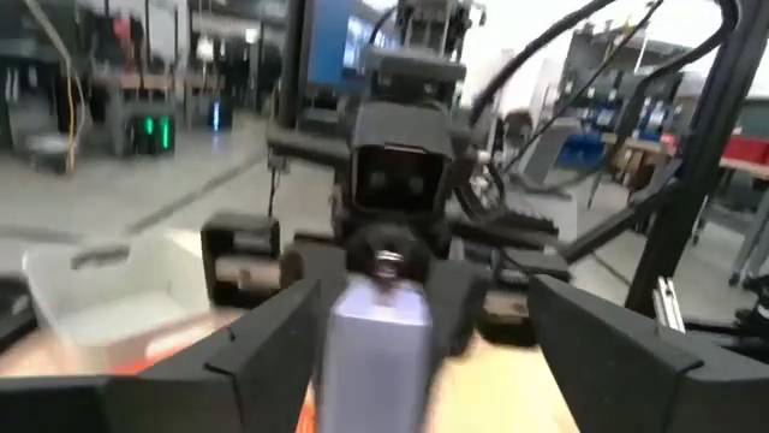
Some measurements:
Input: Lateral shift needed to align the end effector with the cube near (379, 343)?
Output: left by 0.5 in
